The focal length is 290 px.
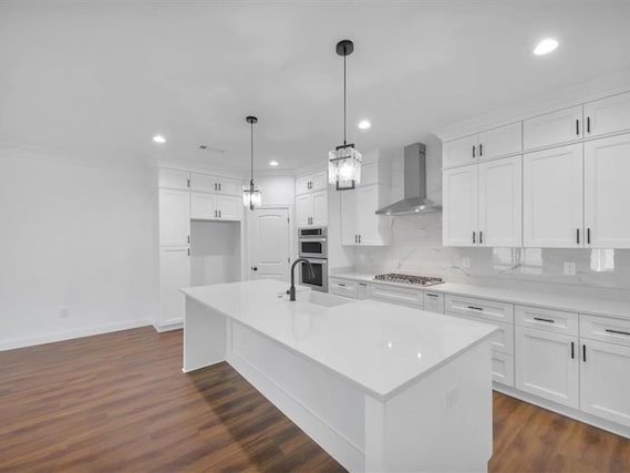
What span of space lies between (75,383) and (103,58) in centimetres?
283

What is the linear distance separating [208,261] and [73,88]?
10.8ft

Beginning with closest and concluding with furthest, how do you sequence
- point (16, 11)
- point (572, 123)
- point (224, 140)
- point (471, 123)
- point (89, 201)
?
1. point (16, 11)
2. point (572, 123)
3. point (471, 123)
4. point (224, 140)
5. point (89, 201)

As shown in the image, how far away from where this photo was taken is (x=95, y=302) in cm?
406

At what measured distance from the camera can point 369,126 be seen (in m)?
2.97

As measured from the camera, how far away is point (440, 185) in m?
3.51

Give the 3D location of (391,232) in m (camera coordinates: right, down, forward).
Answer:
(1.04, -0.06, 3.97)

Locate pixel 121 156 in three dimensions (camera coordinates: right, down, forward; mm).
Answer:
(-2655, -1090, 3926)

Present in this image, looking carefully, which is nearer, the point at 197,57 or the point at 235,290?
the point at 197,57

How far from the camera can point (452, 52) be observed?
1784 millimetres

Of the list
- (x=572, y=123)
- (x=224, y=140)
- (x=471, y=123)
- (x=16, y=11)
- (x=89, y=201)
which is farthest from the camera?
(x=89, y=201)

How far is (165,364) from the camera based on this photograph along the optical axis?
311 cm

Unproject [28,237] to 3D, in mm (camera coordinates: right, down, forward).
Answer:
(-3628, 15, 3609)

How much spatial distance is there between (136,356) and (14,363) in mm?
1223

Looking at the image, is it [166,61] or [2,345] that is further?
[2,345]

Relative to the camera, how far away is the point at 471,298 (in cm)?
266

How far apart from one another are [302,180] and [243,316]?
317 cm

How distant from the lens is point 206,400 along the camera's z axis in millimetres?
2452

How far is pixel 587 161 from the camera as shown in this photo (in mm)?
2209

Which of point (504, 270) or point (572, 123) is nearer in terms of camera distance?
point (572, 123)

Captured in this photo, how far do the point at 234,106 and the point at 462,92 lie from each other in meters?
1.86

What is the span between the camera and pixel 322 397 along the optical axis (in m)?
1.88

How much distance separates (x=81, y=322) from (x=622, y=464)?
5.53 metres
